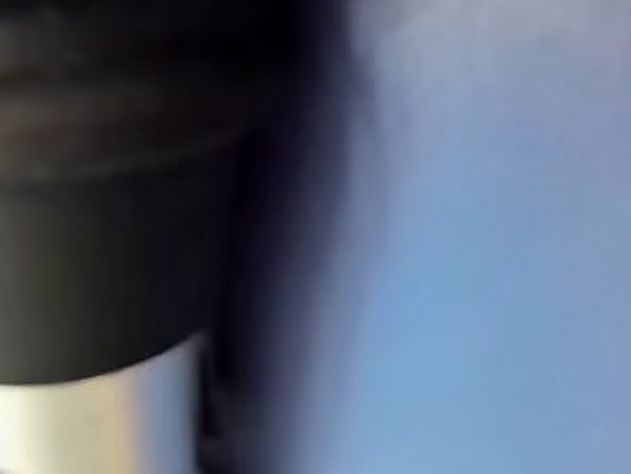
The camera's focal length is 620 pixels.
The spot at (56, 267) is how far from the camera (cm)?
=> ~9.1 cm
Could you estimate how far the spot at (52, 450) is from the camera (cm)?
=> ~10.7 cm
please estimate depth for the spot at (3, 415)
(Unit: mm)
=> ~104 mm
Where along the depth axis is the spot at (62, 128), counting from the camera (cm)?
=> ~10.2 cm
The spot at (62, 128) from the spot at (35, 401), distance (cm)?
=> ~4.4 cm
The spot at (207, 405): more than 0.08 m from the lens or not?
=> yes
